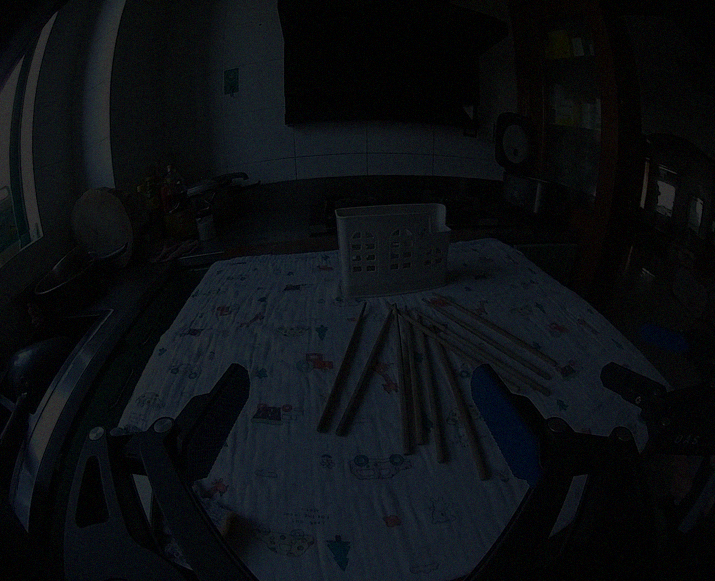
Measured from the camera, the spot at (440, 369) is 31.5cm away.
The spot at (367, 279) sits 46.1cm from the camera.
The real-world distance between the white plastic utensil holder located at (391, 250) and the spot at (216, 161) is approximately 108.1cm.
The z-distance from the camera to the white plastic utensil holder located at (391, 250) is 43.9cm.
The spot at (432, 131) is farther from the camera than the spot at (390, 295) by 66.4cm.
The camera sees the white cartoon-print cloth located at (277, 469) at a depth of 20.6cm.
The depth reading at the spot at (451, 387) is 28.9cm.
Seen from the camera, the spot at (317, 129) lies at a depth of 107.1cm.
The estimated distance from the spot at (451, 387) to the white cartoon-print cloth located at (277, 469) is 20.6cm.
